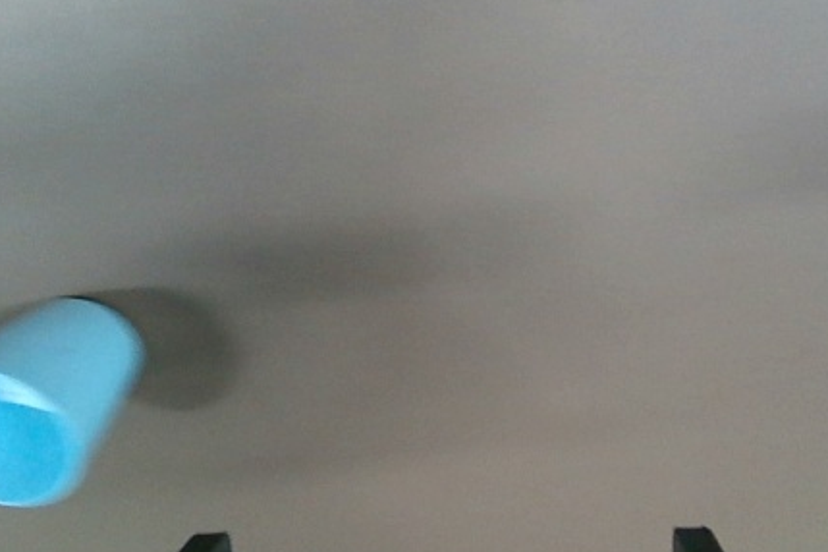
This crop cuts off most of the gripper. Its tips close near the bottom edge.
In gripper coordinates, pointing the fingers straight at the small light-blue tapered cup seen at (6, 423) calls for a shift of 22 cm left and 4 cm down.
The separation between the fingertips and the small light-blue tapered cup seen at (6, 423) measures 29 cm.
